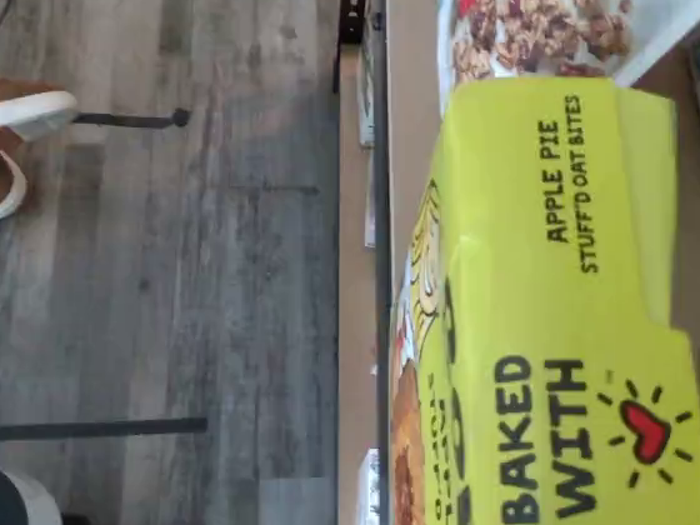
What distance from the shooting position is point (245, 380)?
1028 millimetres

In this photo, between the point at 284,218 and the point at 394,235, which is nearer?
the point at 394,235

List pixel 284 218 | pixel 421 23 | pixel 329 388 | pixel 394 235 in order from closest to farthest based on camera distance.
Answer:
pixel 394 235 → pixel 421 23 → pixel 329 388 → pixel 284 218

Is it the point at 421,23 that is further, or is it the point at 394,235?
the point at 421,23

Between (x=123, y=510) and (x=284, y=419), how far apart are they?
22.8 centimetres

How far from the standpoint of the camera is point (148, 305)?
3.478ft

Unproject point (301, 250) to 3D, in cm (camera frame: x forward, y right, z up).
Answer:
(110.4, -7.0, 1.7)

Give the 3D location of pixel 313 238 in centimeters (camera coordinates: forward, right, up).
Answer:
(111.3, -5.4, 3.6)

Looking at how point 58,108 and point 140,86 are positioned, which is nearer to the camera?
point 58,108

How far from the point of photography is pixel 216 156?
3.787 feet

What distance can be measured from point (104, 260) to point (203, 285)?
143mm

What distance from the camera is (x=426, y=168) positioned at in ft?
1.12

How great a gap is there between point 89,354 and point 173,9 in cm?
58.2

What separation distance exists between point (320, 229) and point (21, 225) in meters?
0.42

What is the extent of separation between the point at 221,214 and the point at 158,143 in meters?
0.15

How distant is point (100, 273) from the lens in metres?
1.07

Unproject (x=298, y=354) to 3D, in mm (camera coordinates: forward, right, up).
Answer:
(1046, -72, -128)

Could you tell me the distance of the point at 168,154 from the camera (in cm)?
115.3

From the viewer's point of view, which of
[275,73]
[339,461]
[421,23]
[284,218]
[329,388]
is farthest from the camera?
[275,73]

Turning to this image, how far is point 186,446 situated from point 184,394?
0.229ft

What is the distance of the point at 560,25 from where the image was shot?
25.6 cm

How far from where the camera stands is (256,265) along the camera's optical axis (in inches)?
42.98

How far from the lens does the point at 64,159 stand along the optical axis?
1142mm
